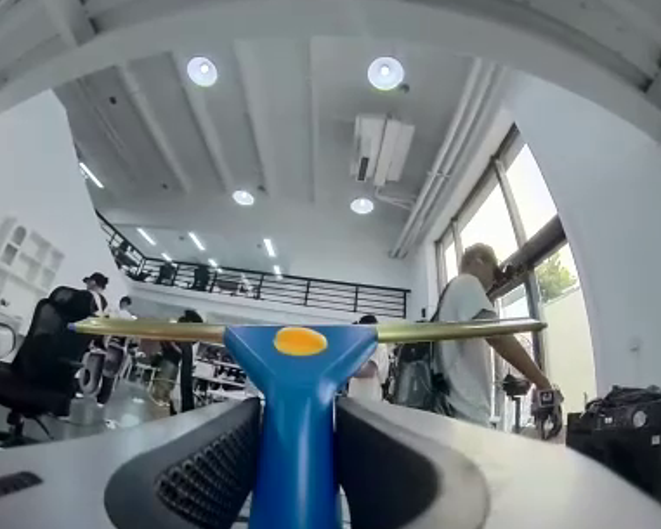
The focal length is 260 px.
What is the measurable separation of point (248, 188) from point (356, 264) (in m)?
3.850

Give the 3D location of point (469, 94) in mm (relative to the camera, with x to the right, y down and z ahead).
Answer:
(2225, -2628, 3558)

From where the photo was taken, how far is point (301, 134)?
18.909 ft

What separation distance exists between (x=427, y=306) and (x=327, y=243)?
10.250 ft

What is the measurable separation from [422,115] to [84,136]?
29.000 feet

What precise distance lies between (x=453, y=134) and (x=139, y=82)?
21.385 feet

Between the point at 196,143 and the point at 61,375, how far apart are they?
6.367 m

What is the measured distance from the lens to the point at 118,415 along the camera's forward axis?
2.555 meters

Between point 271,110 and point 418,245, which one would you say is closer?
point 271,110

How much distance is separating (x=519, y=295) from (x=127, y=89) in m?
8.301

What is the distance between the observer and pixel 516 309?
10.976 feet

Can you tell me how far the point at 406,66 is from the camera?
3.973m

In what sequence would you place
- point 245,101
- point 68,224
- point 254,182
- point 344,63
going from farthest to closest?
point 254,182 → point 245,101 → point 344,63 → point 68,224

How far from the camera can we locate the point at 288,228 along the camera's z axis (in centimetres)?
737.1

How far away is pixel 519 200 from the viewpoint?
3483 millimetres

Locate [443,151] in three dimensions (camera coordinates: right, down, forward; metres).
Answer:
(2.047, -2.002, 4.435)

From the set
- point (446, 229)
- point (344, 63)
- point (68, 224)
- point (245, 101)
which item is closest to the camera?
point (68, 224)

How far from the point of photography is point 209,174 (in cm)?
678.2

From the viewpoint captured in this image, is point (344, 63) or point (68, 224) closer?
point (68, 224)

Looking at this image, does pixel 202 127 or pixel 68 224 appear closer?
pixel 68 224

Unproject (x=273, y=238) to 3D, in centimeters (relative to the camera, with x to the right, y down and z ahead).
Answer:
(-159.4, -73.4, 724.4)

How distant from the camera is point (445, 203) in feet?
17.118

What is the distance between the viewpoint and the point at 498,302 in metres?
3.774
